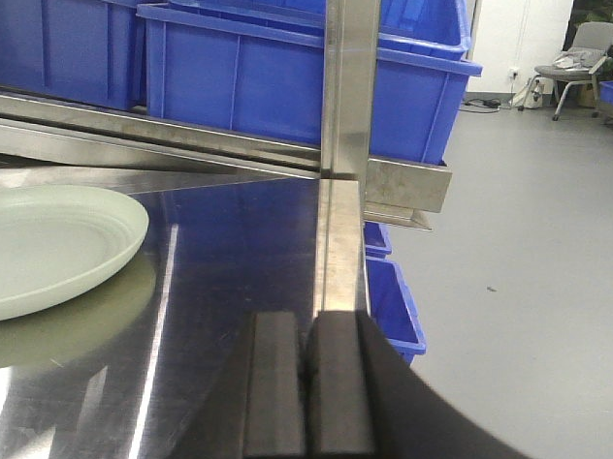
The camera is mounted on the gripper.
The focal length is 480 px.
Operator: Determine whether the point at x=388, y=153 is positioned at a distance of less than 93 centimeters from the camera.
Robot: yep
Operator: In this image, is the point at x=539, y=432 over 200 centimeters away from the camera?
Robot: nope
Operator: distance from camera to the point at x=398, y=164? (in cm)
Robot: 68.5
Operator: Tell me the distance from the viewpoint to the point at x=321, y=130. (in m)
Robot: 0.646
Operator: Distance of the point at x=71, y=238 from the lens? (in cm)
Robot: 46.1
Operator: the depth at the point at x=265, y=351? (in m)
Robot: 0.099
